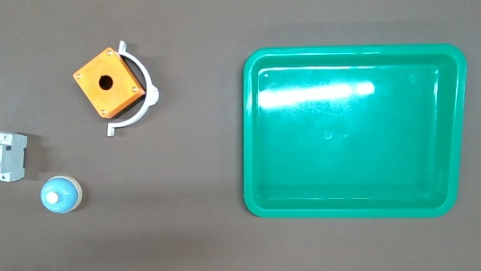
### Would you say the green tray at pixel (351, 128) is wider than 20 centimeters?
Yes.

